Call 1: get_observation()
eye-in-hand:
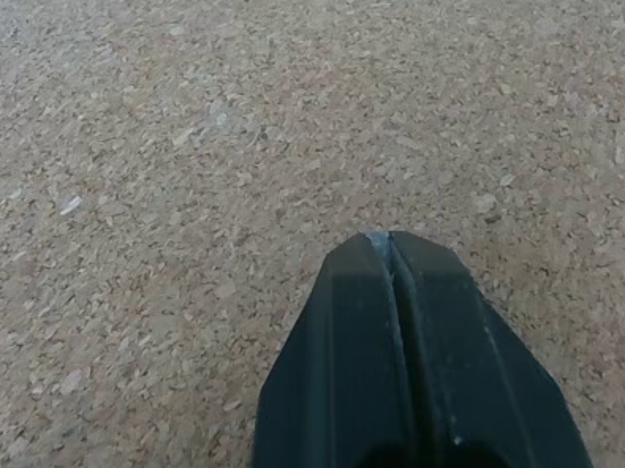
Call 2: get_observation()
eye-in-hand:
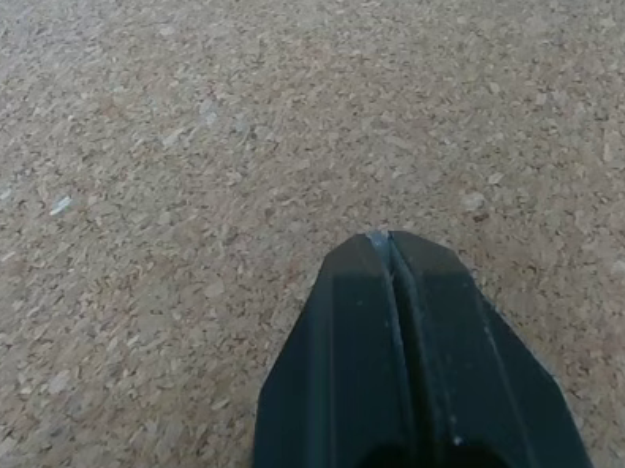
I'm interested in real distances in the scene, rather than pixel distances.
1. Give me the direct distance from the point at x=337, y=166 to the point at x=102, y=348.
5.2 cm
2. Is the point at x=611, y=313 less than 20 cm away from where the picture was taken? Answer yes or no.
yes
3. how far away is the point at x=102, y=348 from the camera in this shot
10.2 cm
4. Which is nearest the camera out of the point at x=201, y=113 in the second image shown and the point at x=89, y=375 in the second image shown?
the point at x=89, y=375 in the second image shown
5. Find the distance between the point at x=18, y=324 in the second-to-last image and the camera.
10.5 cm
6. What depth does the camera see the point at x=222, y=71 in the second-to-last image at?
13.7 cm
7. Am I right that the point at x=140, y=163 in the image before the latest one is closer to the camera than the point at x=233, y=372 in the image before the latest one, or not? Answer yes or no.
no
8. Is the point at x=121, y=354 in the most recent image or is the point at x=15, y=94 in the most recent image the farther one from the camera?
the point at x=15, y=94 in the most recent image
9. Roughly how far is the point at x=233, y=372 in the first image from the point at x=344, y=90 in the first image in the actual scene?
6.3 cm
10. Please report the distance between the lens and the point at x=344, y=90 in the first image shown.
12.9 cm
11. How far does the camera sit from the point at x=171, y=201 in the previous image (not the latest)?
11.7 cm
